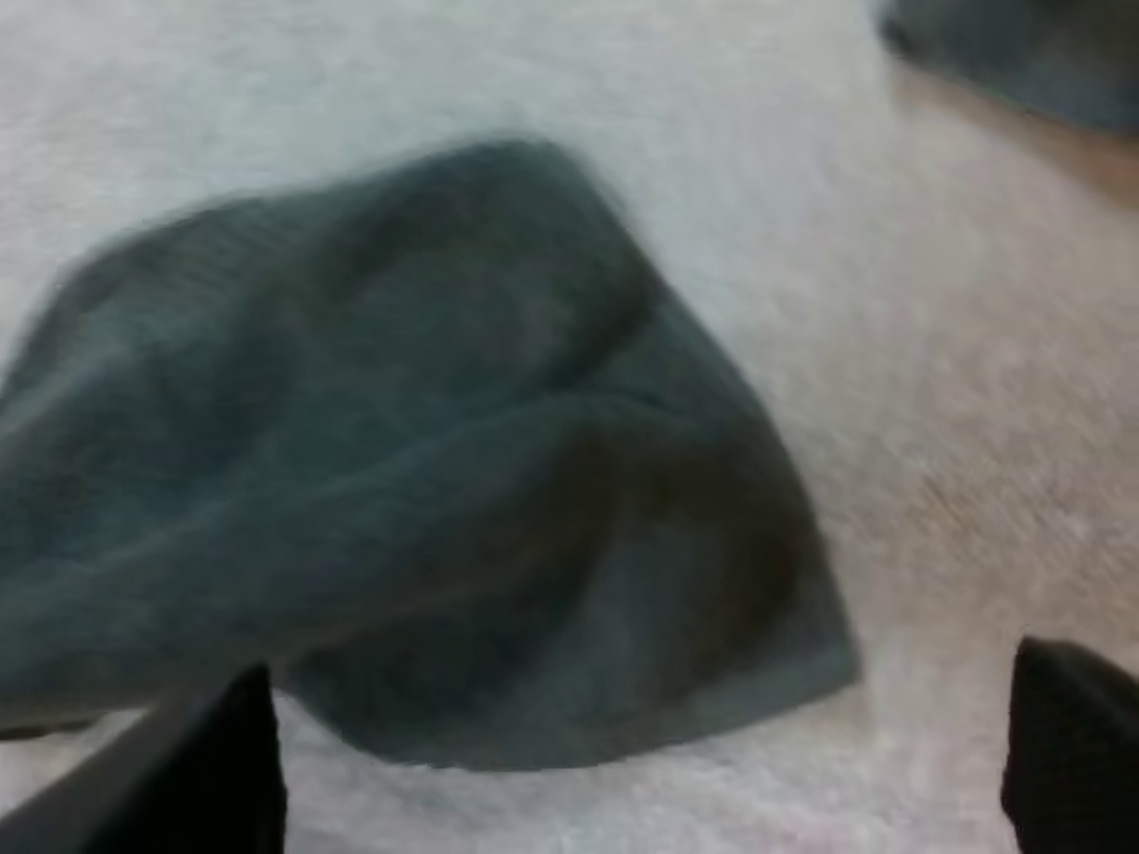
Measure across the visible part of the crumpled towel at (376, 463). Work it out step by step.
True span: about 18.6 cm
Opposite edges: (313, 189), (446, 766)
Span in pixels = sqrt((446 - 313)^2 + (766 - 189)^2) = 592 px
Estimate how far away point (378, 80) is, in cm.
35.6
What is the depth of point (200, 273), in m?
0.34
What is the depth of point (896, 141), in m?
0.32
